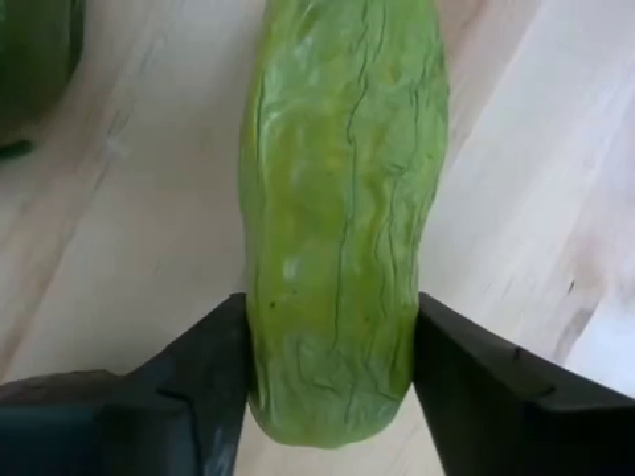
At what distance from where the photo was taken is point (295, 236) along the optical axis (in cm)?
8.6

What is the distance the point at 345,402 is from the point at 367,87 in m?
0.065

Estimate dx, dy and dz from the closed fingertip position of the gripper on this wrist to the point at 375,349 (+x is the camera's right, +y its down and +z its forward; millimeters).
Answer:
(9, 5, -18)

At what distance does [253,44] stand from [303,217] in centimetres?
5.5

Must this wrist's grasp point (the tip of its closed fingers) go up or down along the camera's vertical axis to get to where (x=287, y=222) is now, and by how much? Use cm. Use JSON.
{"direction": "up", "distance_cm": 2.2}

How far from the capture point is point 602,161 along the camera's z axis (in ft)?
0.527

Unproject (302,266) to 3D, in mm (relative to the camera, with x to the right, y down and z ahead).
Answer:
(-3, 6, 87)

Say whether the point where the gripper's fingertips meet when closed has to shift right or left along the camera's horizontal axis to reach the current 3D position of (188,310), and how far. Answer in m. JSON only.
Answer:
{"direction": "left", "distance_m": 0.039}

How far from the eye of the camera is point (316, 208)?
0.085 metres

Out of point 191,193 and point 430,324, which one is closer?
point 430,324

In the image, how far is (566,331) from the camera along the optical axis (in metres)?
0.170

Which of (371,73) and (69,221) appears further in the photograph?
(69,221)

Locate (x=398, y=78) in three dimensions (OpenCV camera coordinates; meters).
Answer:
(0.016, -0.031, 0.085)

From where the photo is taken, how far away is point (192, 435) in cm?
5.9

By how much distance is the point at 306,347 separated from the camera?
89 millimetres

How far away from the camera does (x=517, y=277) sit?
0.157 metres

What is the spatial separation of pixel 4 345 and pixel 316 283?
8.3 cm

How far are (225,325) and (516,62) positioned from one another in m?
0.123

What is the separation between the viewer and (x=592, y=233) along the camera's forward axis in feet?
0.542

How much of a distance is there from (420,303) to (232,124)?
0.066m

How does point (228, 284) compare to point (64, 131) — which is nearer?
point (64, 131)

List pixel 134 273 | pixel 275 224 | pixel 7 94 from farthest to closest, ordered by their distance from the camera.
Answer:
pixel 134 273
pixel 275 224
pixel 7 94

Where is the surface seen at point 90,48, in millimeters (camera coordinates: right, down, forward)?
(-54, -45, 99)

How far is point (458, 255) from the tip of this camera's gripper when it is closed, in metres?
0.058

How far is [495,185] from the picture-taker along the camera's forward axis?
146 millimetres

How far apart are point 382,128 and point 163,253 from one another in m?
0.066

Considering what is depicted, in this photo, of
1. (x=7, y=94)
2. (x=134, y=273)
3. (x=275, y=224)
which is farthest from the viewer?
(x=134, y=273)
